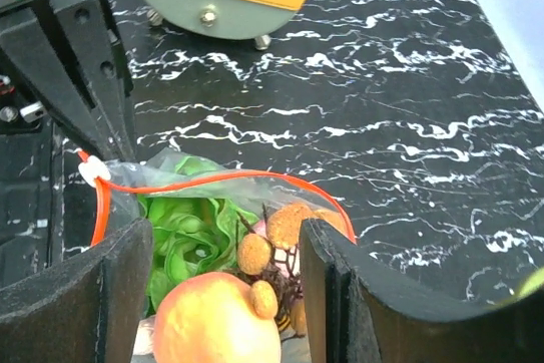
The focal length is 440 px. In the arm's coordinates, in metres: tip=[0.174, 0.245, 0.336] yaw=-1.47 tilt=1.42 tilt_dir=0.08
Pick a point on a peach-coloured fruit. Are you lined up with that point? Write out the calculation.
Peach-coloured fruit: at (217, 344)
Spot straight below the gripper: (198, 304)
Gap right in the picture ≈ 0.011 m
Gap up in the picture ≈ -0.020 m
Picture right, in the arm's axes = (cos(yaw), sin(yaw)) = (cos(-1.47), sin(-1.47)) = (0.101, -0.995)
Picture up, in the arm's axes = (-sin(yaw), cos(yaw)) = (0.995, 0.101)
Move = gap right × picture right + gap up × picture up = 0.011 × (0.101, -0.995) + (-0.020) × (0.995, 0.101) = (-0.019, -0.013) m
Goal = tip + move = (0.174, 0.245) + (-0.019, -0.013) = (0.155, 0.232) m
Distance to move = √((-0.019)² + (-0.013)²) = 0.023 m
Lined up (within 0.02 m)? 0.023 ≥ 0.02, so no
